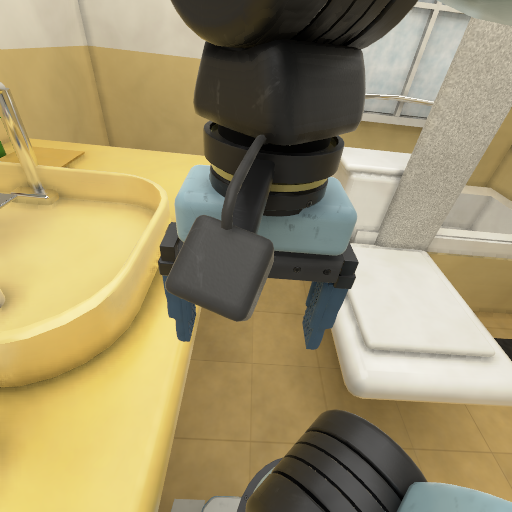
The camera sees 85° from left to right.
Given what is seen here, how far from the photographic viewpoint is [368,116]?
199.6 centimetres

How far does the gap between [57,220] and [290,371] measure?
1219mm

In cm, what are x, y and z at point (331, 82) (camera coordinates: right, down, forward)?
(2.9, -6.7, 10.8)

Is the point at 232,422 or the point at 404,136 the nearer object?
the point at 232,422

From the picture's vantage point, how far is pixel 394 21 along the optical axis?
0.11 metres

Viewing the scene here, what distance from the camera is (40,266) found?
65.2cm

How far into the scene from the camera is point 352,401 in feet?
4.47

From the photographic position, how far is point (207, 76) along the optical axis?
0.368 feet

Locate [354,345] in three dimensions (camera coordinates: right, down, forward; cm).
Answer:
(37.1, 33.7, 105.1)

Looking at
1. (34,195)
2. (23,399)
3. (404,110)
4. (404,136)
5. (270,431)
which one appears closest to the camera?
(23,399)

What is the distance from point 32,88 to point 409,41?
218.3 cm

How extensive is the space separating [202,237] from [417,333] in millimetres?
1215

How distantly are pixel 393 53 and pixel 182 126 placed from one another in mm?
1515

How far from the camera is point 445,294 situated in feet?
4.14

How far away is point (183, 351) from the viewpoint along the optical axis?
0.55 metres

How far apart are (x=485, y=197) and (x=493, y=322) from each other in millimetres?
984

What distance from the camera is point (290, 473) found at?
0.25 metres

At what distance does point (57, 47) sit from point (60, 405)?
1946mm

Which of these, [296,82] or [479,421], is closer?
[296,82]

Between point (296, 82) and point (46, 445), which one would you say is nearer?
point (296, 82)

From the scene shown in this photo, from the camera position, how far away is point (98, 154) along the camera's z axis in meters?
1.27

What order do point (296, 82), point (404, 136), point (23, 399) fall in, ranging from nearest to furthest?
point (296, 82), point (23, 399), point (404, 136)

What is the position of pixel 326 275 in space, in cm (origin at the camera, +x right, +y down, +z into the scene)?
(4.2, 1.2, 16.6)
